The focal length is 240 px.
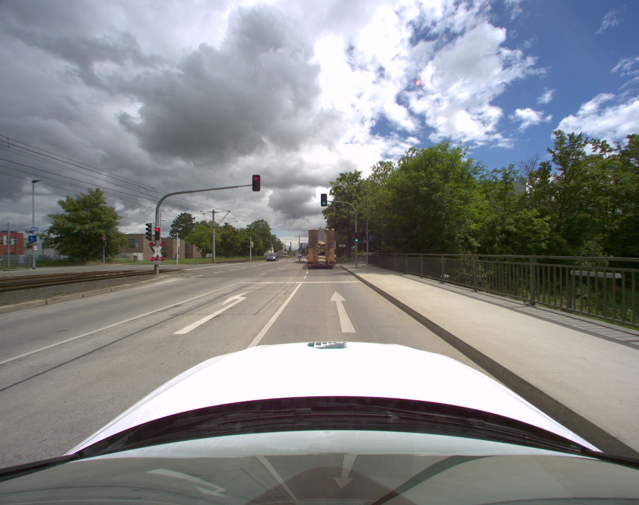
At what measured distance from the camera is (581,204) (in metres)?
17.9

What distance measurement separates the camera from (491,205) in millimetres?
23421

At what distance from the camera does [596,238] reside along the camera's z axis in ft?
55.7

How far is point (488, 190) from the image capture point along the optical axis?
23.6m

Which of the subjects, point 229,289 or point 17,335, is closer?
point 17,335

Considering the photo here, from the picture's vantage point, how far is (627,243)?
19.9 meters

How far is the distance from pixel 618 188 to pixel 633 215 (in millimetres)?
2178

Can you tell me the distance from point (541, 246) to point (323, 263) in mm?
15650

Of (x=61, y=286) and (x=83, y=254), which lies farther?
(x=83, y=254)

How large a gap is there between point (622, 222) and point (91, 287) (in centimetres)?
3704

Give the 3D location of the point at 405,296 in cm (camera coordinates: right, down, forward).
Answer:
(245, 135, 721)

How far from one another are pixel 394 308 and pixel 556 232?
19.3 metres

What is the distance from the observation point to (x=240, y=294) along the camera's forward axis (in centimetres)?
887

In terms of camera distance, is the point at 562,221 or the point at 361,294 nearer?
the point at 361,294

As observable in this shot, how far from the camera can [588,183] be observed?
17.1 meters

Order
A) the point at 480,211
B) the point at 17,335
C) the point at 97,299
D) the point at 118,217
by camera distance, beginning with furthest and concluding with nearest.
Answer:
the point at 118,217 → the point at 480,211 → the point at 97,299 → the point at 17,335

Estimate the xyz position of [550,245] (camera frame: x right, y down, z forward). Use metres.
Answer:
(16.84, -0.37, 17.79)

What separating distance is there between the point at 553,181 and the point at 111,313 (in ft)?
91.0

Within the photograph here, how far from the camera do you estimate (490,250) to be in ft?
56.5

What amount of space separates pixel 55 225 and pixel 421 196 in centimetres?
3808

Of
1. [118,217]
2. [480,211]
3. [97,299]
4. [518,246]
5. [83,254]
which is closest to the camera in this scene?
[97,299]

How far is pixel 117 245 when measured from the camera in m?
30.7

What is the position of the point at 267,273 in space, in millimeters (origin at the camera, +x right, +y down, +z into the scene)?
(-4214, 1646, 17762)
